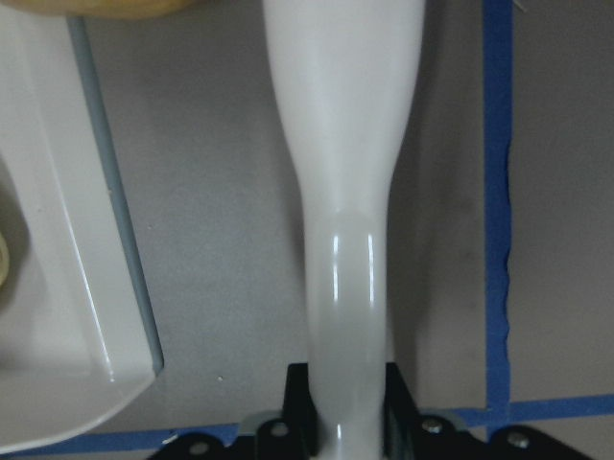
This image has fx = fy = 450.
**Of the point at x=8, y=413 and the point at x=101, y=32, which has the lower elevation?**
the point at x=101, y=32

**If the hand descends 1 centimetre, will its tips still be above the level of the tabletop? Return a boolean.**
true

